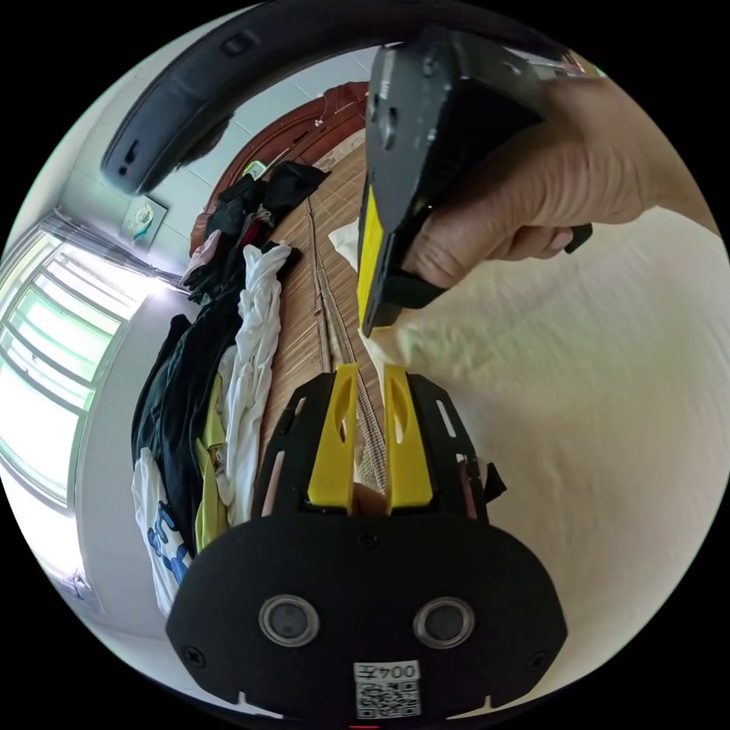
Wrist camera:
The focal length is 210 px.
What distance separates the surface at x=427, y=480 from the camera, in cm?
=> Approximately 6.5 centimeters.
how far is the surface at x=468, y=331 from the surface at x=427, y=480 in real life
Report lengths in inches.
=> Approximately 5.0 inches.
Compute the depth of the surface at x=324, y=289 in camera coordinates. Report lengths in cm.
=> Approximately 31.5 centimeters.
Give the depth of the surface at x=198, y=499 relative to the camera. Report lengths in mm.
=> Approximately 254 millimeters.
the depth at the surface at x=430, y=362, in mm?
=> Approximately 164 millimeters.
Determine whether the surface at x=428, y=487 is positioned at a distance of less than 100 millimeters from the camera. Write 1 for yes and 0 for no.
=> 1
